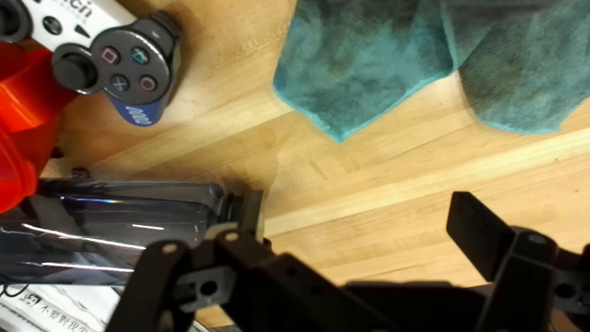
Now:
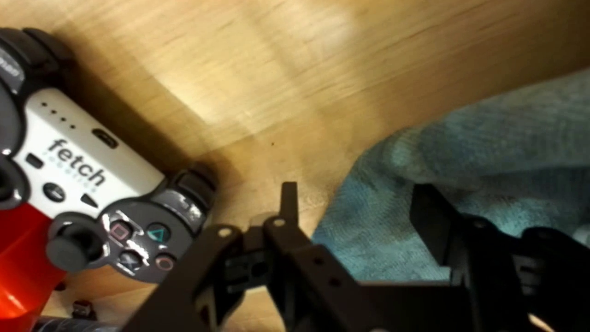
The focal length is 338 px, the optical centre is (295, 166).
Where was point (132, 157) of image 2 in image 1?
[111, 1]
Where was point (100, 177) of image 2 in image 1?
[88, 9]
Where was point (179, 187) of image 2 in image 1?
[152, 18]
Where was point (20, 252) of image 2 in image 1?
[33, 75]
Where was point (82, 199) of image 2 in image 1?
[76, 30]
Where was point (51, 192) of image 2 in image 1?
[50, 25]
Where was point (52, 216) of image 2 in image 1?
[53, 49]
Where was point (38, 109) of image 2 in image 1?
out of view
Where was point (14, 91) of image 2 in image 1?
out of view
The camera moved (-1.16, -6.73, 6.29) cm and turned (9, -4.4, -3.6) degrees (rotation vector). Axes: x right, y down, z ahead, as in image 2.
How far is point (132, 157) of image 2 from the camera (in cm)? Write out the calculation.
Match in image 1: (111, 1)
Lens distortion: small
With the camera's turn undone = (111, 1) rotated by (-9, 4.4, 3.6) degrees = (161, 58)
Parallax in y = 58 - 157 = -99 px
Pixels from centre = 58 - 166 = -108 px
Depth = (focal length * move down - pixels from centre * move ahead) / parallax = (338 * (-6.73) - (-108) * 6.29) / (-99) = (-2274.74 - (-679.32)) / (-99) = -1595.42 / (-99) = 16.1 cm
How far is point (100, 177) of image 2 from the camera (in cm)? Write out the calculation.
Match in image 1: (88, 9)
Lens distortion: small
With the camera's turn undone = (88, 9) rotated by (-9, 4.4, 3.6) degrees = (140, 64)
Parallax in y = 64 - 177 = -113 px
Pixels from centre = 64 - 166 = -102 px
Depth = (focal length * move down - pixels from centre * move ahead) / parallax = (338 * (-6.73) - (-102) * 6.29) / (-113) = (-2274.74 - (-641.58)) / (-113) = -1633.16 / (-113) = 14.5 cm
